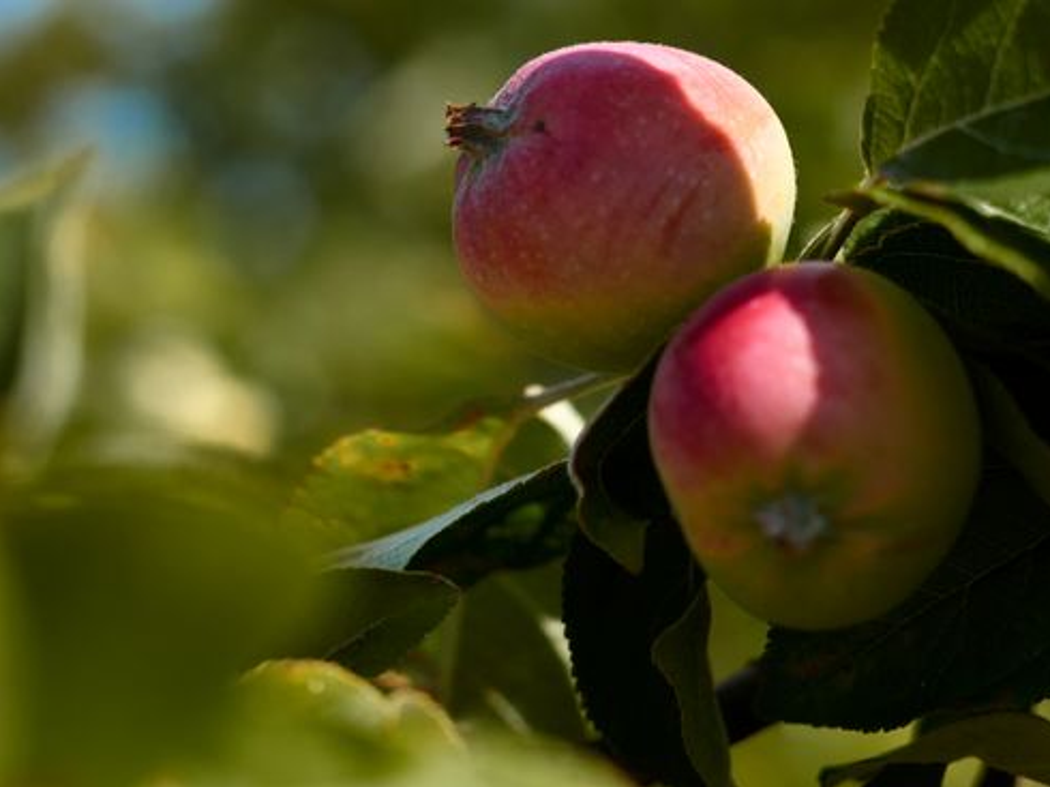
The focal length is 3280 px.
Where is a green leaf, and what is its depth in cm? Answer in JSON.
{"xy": [1040, 764], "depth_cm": 58.4}
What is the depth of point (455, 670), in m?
0.74
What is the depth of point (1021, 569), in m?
0.59
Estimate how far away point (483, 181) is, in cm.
58.3
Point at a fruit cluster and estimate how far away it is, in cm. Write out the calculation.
Location: (736, 327)
Edges: (517, 73), (920, 580)
Apparent size = sqrt((920 - 517)^2 + (580 - 73)^2) = 648 px
True size ≈ 10.4 cm
Distance = focal length * true size / apparent size = 3280 * 10.4 / 648 = 52.6 cm
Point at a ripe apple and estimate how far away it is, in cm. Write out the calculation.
Location: (817, 442)
Edges: (783, 266), (847, 622)
Apparent size = sqrt((847 - 783)^2 + (622 - 266)^2) = 362 px
True size ≈ 5.7 cm
Distance = focal length * true size / apparent size = 3280 * 5.7 / 362 = 51.6 cm
